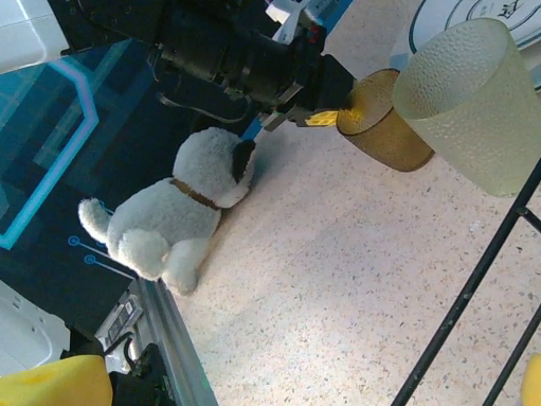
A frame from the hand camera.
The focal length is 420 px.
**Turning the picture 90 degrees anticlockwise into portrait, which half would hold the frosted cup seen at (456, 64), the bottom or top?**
top

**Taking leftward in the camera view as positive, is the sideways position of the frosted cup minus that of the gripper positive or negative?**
negative

